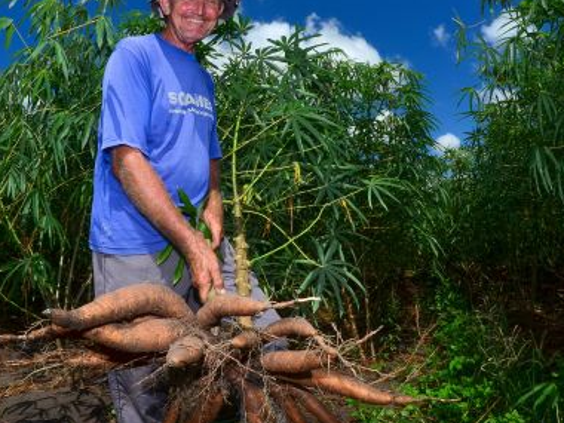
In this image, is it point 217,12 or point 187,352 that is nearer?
point 187,352

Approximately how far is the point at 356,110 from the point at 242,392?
2388 millimetres

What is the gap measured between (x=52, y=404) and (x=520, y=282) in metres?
3.08

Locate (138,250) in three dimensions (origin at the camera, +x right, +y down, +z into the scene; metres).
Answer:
(-0.38, 0.10, 1.96)

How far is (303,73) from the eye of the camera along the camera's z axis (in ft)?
10.9

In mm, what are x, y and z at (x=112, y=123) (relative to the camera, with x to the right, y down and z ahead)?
(-436, -225, 1877)

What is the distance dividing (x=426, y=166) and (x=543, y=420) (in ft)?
5.65

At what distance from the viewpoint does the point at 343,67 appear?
3.84 meters

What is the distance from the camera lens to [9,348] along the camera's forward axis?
4429mm

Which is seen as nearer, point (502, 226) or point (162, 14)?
point (162, 14)

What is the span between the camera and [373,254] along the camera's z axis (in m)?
3.98

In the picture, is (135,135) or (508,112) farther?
(508,112)

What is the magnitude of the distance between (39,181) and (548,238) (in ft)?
9.48

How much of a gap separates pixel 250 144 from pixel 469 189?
2340mm

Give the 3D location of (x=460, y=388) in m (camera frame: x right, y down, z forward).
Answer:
(0.76, 0.75, 3.16)

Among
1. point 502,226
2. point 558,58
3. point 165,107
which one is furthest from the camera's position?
point 502,226

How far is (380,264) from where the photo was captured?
13.5 ft

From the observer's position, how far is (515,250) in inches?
179

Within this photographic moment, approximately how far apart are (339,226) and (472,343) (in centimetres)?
92

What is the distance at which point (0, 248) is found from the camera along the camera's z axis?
15.5 ft

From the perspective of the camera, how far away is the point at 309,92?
324 centimetres

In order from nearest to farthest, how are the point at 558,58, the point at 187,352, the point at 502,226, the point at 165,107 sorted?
1. the point at 187,352
2. the point at 165,107
3. the point at 558,58
4. the point at 502,226

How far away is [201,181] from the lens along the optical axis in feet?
6.83
